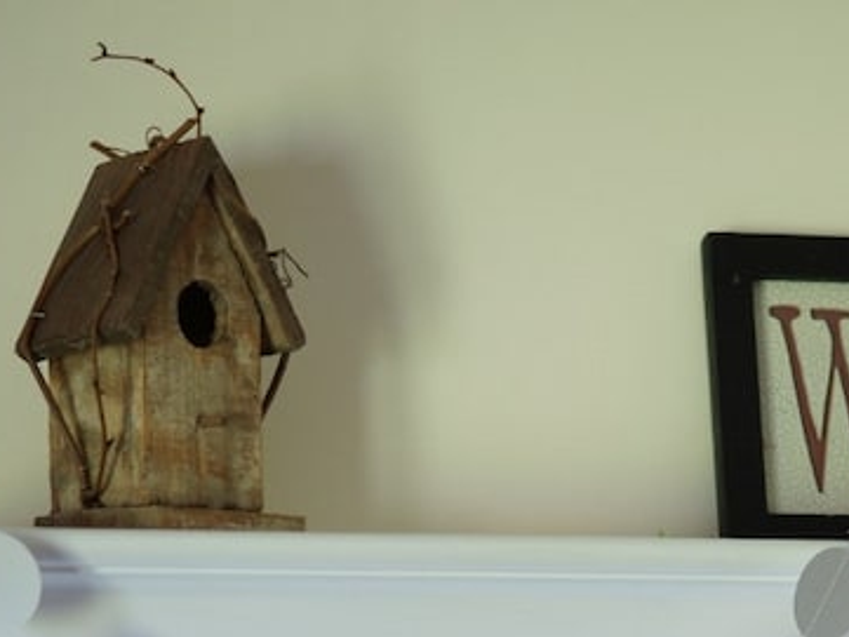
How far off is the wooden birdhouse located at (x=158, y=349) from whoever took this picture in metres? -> 1.47 metres
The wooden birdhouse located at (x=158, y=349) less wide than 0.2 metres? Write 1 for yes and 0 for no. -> 1
